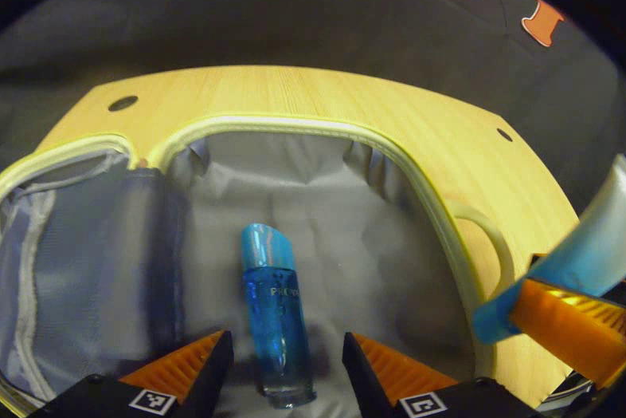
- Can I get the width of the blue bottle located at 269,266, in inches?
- It's about 1.4 inches across.
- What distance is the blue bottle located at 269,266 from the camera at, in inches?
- I'd estimate 6.8 inches.
